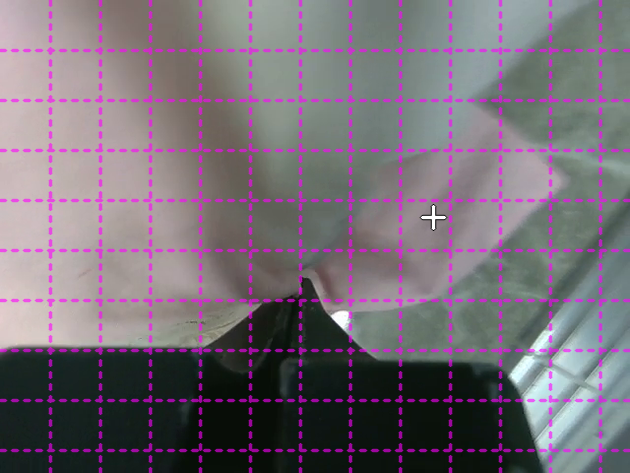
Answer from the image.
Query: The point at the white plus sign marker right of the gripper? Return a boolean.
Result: True
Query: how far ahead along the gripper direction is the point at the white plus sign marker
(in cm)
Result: About 7.4 cm.
